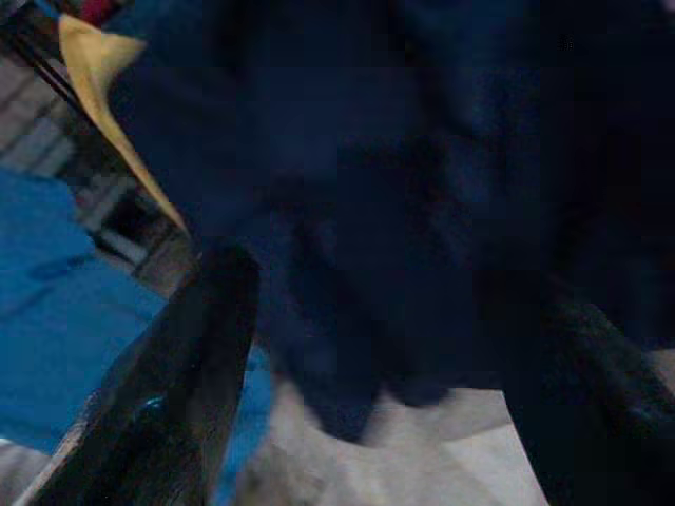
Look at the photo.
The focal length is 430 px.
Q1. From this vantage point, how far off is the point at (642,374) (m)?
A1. Approx. 0.060 m

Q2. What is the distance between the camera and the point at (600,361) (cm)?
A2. Approx. 6.3 cm

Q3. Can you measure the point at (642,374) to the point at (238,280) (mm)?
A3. Approx. 69 mm

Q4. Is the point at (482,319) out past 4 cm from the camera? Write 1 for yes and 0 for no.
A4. 1

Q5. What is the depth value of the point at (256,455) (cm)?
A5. Approx. 92.0 cm

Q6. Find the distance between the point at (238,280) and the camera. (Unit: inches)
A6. Approx. 3.3 in

